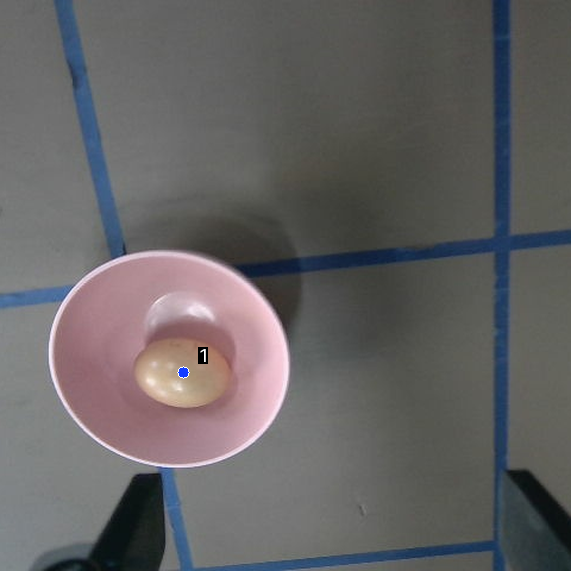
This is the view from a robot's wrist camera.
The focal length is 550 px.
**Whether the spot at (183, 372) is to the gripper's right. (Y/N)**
N

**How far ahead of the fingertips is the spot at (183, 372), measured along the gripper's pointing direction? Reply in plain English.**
I'd say 7.3 inches.

